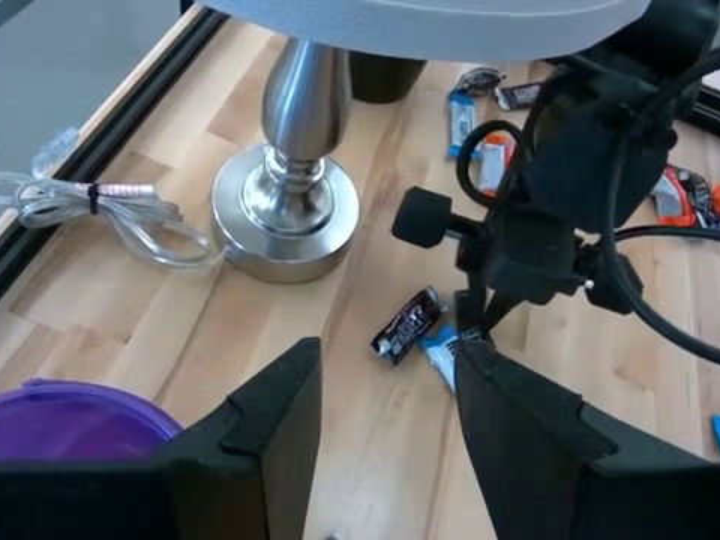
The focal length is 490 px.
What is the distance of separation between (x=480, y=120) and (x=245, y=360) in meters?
0.392

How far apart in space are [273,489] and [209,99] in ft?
1.598

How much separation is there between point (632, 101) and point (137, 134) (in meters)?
0.397

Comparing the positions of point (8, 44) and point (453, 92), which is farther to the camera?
point (8, 44)

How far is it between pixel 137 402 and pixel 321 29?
190 millimetres

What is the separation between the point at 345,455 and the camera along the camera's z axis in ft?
1.160

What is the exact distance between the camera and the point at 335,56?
28.1 centimetres

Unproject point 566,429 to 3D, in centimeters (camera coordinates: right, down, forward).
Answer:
(2.8, 2.2, 6.7)

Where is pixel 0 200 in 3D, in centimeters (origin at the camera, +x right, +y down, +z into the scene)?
(-25.3, -4.9, 33.1)

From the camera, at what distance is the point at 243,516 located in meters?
0.050

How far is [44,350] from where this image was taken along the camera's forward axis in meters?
0.335

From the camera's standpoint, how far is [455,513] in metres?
0.353

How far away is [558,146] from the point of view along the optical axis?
0.849 feet

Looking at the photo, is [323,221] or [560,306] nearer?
[323,221]

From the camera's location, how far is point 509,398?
78 millimetres

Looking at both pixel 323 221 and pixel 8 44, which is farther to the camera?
pixel 8 44

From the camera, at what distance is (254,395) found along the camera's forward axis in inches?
2.98
